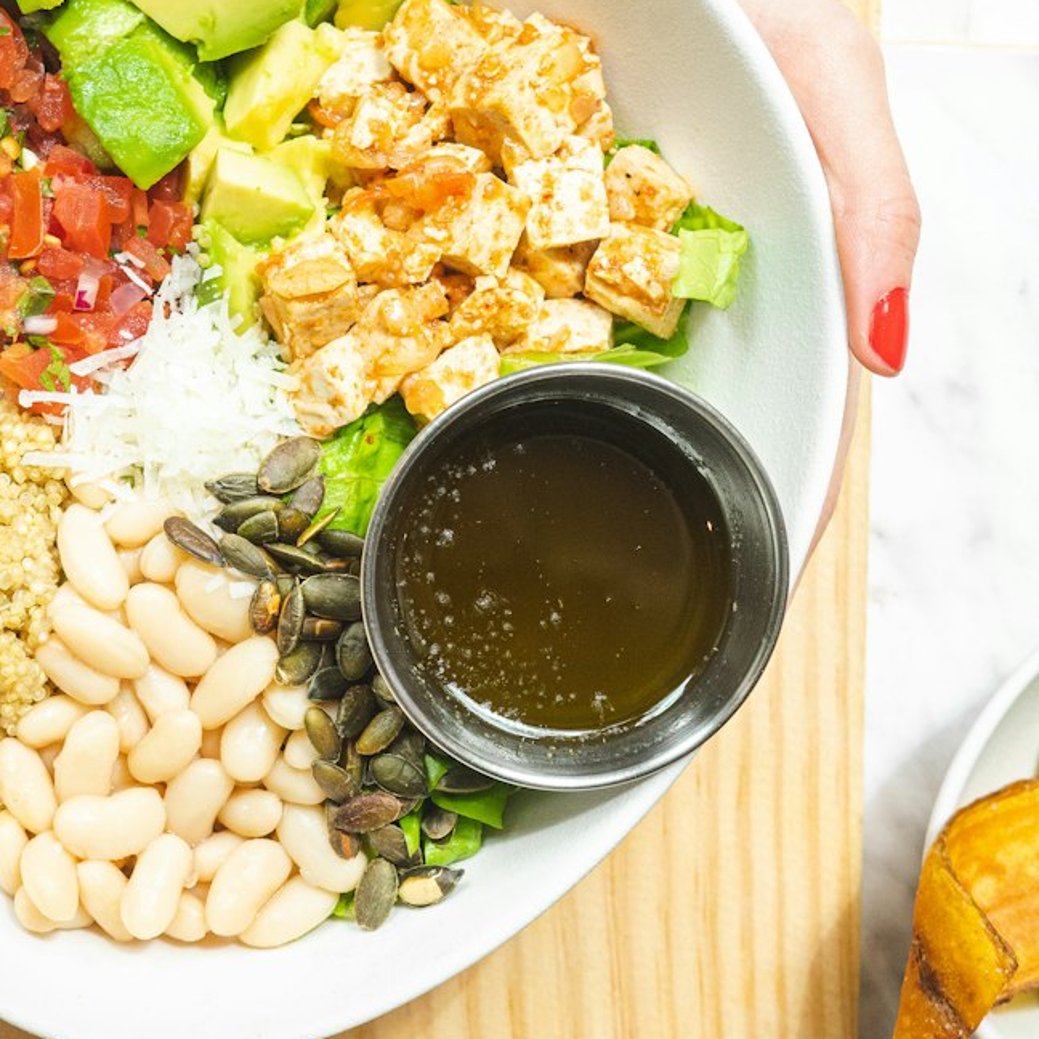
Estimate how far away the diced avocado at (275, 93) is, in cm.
62.4
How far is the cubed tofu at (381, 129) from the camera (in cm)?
62.1
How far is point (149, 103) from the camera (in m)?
0.616
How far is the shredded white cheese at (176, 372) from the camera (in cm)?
62.5
